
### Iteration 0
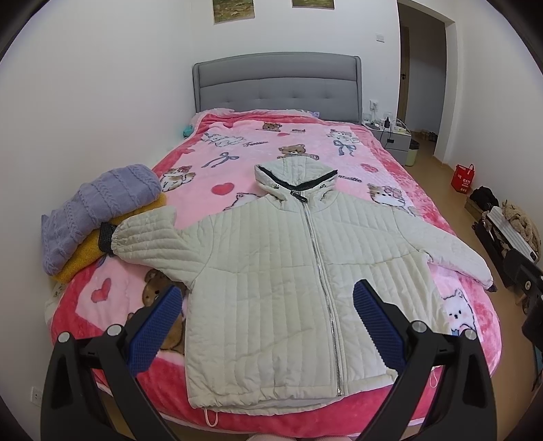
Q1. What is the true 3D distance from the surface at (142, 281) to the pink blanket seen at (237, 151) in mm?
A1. 826 mm


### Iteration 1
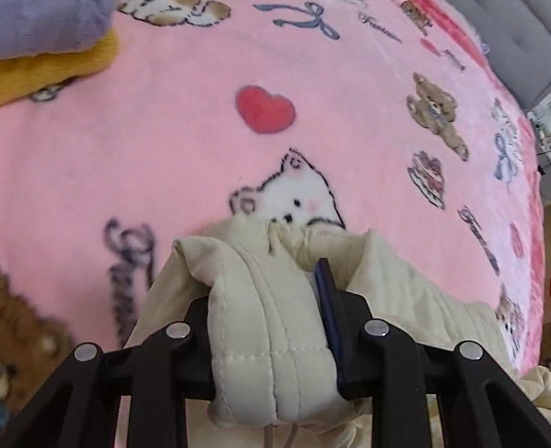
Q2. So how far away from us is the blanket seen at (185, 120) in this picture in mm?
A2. 338 mm

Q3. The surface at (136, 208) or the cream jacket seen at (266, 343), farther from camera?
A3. The surface at (136, 208)

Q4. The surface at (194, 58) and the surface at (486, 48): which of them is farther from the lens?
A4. The surface at (486, 48)

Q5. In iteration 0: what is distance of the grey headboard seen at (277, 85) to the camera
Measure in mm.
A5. 1644 mm

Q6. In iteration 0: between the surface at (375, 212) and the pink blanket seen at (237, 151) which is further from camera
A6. The pink blanket seen at (237, 151)


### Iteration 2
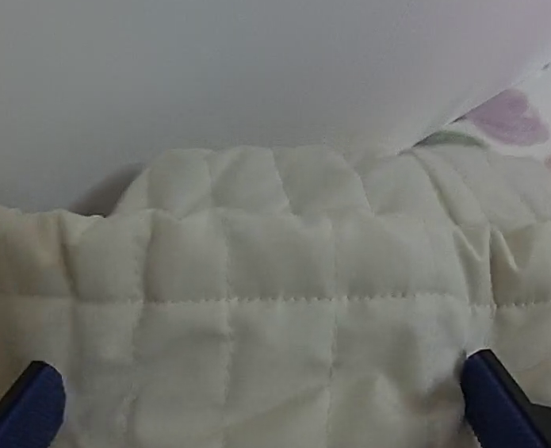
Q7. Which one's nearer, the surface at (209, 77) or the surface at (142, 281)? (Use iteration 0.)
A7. The surface at (142, 281)

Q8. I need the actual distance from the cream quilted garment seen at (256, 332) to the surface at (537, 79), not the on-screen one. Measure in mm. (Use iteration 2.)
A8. 718 mm

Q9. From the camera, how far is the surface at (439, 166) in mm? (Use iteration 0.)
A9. 2071 mm

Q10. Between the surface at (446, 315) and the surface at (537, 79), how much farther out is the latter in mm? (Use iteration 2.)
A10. 529 mm

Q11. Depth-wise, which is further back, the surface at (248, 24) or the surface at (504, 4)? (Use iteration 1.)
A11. The surface at (504, 4)

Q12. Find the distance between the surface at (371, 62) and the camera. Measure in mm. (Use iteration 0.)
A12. 1501 mm

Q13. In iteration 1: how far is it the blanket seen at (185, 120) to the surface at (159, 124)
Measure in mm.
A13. 31 mm

